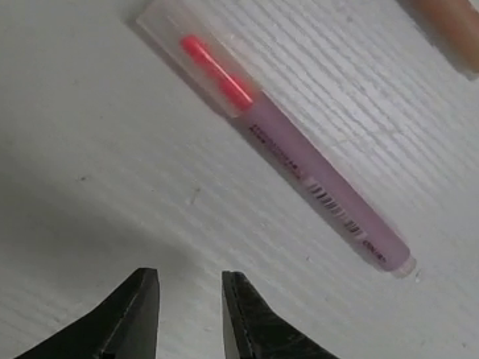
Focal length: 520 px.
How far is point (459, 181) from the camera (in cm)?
17.7
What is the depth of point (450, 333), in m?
0.195
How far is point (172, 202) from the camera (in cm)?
15.9
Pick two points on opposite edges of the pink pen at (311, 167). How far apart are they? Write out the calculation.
True size ≈ 12.4 cm
Edges: (150, 3), (412, 270)
Size in the image = √((412 − 150)² + (270 − 3)²) = 374 px
